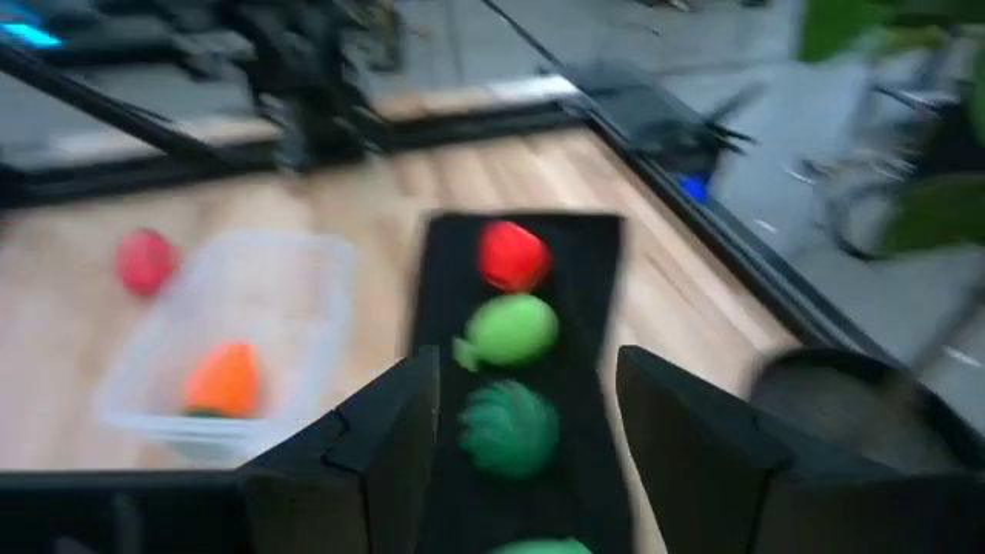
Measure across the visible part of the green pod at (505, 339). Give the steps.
Physical span ≈ 5.6 cm
Endpoints: (500, 296), (508, 364)
Span in the image = √((508 - 500)² + (364 - 296)²) = 68 px
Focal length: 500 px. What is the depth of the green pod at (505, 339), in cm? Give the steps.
Depth = focal length × physical span / span in the image = 500 × 5.6 / 68 = 41.2 cm
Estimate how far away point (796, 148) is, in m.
2.34
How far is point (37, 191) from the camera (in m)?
0.57
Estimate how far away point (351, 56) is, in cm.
46.4
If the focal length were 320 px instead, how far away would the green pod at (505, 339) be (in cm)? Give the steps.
Depth = focal length × physical span / span in the image = 320 × 5.6 / 68 = 26.4 cm
